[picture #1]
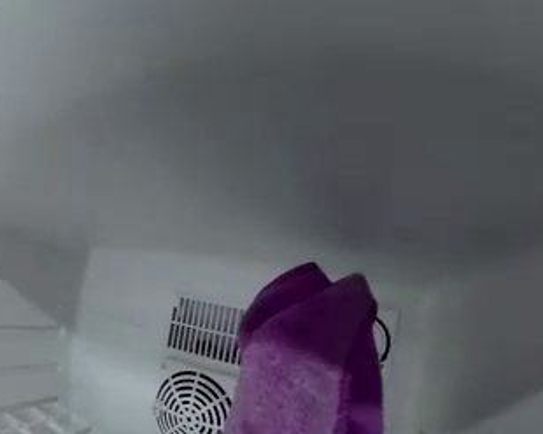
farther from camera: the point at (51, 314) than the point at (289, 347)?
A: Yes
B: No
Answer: A
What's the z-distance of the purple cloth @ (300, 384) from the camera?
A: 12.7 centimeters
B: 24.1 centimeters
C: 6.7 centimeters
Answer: C
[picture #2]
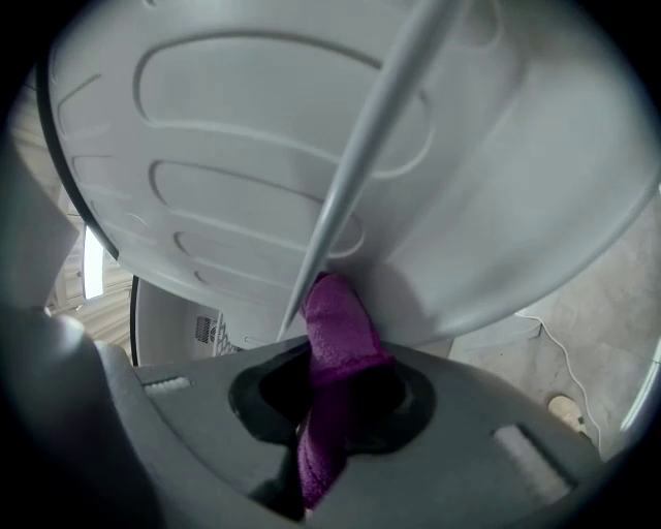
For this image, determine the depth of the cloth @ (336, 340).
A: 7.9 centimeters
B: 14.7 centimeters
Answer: A
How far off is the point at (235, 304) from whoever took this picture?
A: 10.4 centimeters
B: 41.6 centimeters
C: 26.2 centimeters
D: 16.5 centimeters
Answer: D
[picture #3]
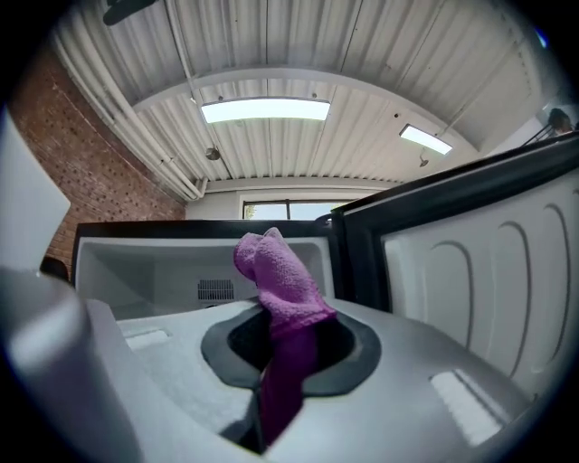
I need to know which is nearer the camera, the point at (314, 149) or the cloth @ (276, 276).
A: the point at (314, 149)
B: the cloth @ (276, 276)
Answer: B
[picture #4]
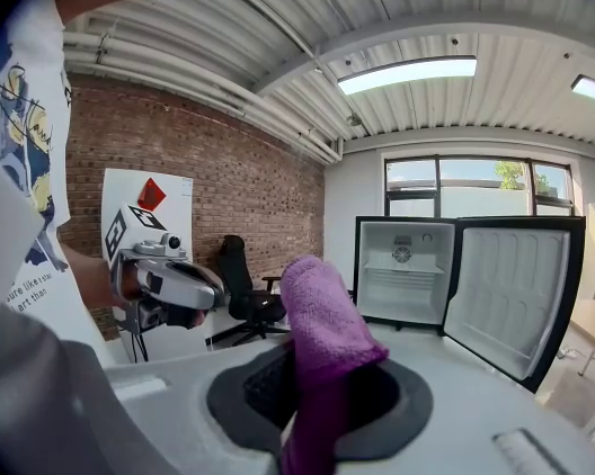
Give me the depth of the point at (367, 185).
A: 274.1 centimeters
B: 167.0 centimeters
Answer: A
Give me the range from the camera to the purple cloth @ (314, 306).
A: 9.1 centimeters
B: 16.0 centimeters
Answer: A
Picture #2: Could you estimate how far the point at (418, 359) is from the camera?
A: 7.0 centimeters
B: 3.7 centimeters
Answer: A
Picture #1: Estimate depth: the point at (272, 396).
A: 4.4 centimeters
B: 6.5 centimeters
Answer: B
